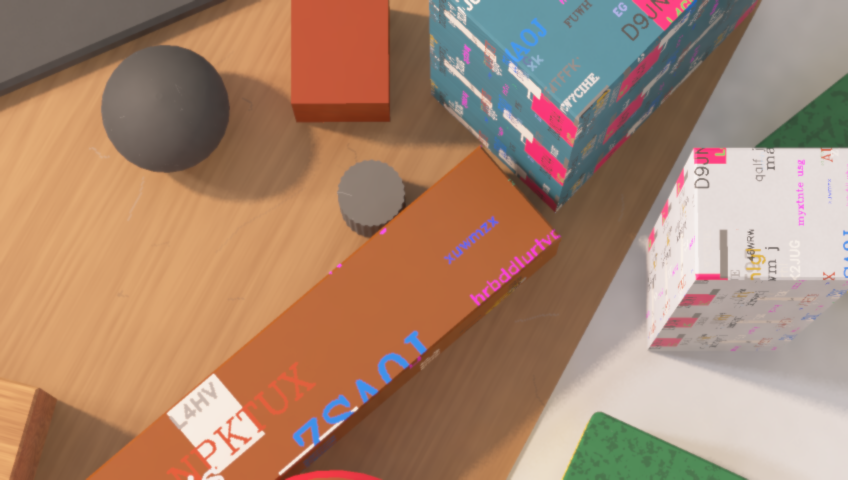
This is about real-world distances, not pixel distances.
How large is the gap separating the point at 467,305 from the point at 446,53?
0.089 meters

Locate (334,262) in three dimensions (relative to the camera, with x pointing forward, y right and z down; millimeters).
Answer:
(940, -30, 8)

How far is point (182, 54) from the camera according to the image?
0.916 m

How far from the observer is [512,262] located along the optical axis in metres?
0.900

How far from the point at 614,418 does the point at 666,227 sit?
3.08 inches

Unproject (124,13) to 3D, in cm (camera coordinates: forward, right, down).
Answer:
(94.2, -10.2, -7.7)

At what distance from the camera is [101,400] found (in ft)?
3.063

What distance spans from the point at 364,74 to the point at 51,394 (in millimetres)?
152

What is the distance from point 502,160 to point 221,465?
144 mm

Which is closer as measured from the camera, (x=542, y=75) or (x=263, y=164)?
(x=542, y=75)

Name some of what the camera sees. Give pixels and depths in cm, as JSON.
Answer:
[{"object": "ball", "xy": [165, 108], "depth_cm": 90.5}, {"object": "cap", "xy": [370, 196], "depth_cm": 91.6}]

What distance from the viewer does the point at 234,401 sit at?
2.934 ft

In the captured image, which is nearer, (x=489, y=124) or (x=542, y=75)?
(x=542, y=75)

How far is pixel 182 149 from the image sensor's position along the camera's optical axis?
2.991 feet

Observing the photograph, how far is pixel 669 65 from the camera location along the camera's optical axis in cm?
86.3

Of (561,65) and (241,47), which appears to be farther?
(241,47)

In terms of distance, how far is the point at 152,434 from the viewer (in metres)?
0.893

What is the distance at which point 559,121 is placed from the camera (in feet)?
2.628
